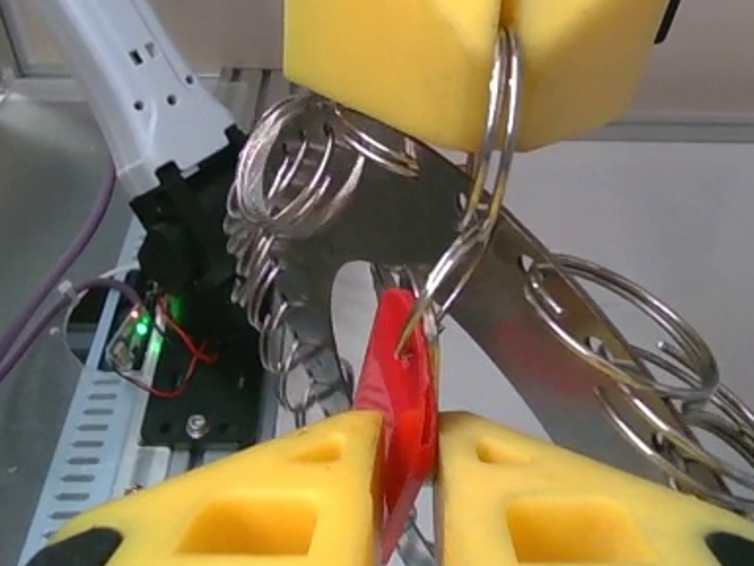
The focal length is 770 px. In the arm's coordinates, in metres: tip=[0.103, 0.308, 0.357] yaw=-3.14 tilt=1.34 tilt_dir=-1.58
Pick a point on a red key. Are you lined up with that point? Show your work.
Red key: pixel (400, 388)
Spot straight below the gripper: (410, 447)
Error right in the image ≈ -0.002 m
Error up in the image ≈ 0.004 m
Image right, in the arm's axes = (cos(yaw), sin(yaw)) = (cos(-3.14), sin(-3.14)) = (-1.000, -0.002)
Image up, in the arm's axes = (-sin(yaw), cos(yaw)) = (0.002, -1.000)
Move = error right × image right + error up × image up = -0.002 × (-1.000, -0.002) + 0.004 × (0.002, -1.000) = (0.002, -0.004) m
New position = tip + move = (0.103, 0.308) + (0.002, -0.004) = (0.105, 0.304) m
Distance to move = √(0.002² + (-0.004)²) = 0.004 m
Lined up (within 0.02 m)? 0.004 < 0.02, so yes
